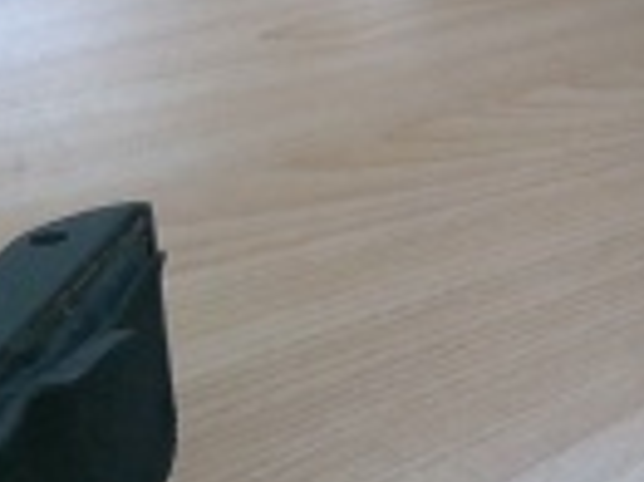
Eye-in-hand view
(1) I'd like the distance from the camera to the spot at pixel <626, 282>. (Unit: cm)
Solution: It's 25.3 centimetres away.
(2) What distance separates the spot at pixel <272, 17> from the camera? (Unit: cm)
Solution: 32.5 centimetres, roughly.
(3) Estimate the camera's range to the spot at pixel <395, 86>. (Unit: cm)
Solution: Roughly 30.5 centimetres from the viewpoint.
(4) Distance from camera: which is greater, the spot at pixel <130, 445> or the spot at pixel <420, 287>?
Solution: the spot at pixel <420, 287>
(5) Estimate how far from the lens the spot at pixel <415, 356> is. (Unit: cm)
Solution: The camera is 23.3 centimetres from the spot at pixel <415, 356>.
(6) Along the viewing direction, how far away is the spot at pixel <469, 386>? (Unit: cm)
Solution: Estimated at 22.7 centimetres.
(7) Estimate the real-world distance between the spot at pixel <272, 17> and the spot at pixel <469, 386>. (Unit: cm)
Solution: It's about 14.5 centimetres.
